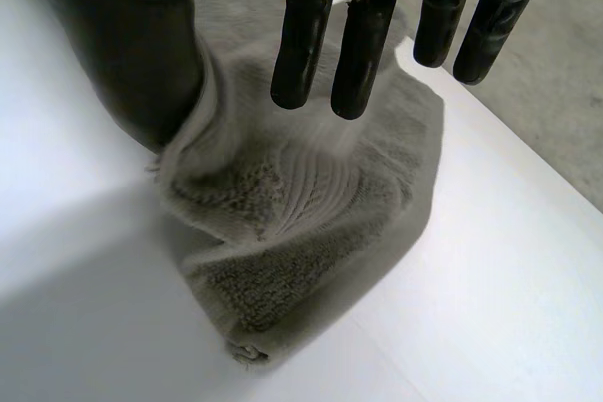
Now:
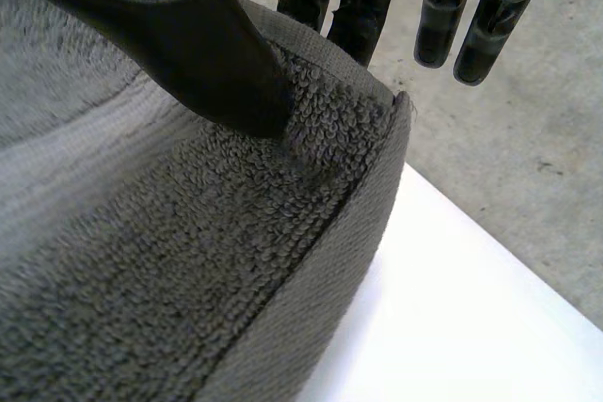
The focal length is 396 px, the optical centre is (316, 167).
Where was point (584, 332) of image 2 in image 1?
out of view
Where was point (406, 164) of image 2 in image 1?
[471, 95]
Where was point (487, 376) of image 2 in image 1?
[541, 255]
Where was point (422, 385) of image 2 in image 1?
[499, 256]
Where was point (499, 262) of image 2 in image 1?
[548, 179]
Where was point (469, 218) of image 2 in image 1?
[525, 143]
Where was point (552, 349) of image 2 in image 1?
[587, 243]
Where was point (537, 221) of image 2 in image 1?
[583, 147]
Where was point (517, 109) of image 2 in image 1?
[579, 52]
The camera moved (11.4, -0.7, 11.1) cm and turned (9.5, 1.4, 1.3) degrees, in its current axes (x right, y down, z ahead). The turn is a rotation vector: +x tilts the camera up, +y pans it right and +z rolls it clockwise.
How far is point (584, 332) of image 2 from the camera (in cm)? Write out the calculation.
Same point in image 1: out of view, so can't triangulate
Estimated depth ≈ 44.2 cm
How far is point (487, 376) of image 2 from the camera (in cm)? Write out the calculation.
Same point in image 1: (541, 255)
Lens distortion: small
With the camera's turn undone = (541, 255) rotated by (-9.5, -1.4, -1.3) degrees = (542, 320)
Disparity in y = 320 - 376 = -56 px
Pixels from centre = 320 - 167 = 153 px
Depth = (focal length × move down - pixels from centre × move ahead) / disparity = (396 × (-0.7) - 153 × 11.1) / (-56) = (-277.2 - 1698.3) / (-56) = -1975.5 / (-56) = 35.3 cm
